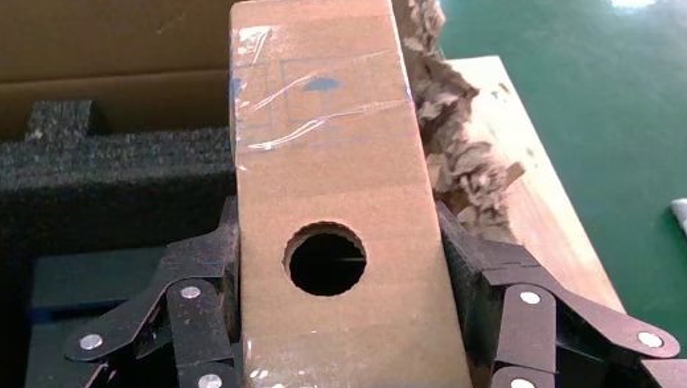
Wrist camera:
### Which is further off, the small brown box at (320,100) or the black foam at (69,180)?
The black foam.

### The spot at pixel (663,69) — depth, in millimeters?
468mm.

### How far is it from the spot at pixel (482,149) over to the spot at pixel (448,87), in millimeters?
38mm.

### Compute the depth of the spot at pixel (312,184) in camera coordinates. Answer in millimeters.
146mm.

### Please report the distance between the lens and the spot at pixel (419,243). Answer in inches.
5.5in.

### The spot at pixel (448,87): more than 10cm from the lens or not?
Yes.

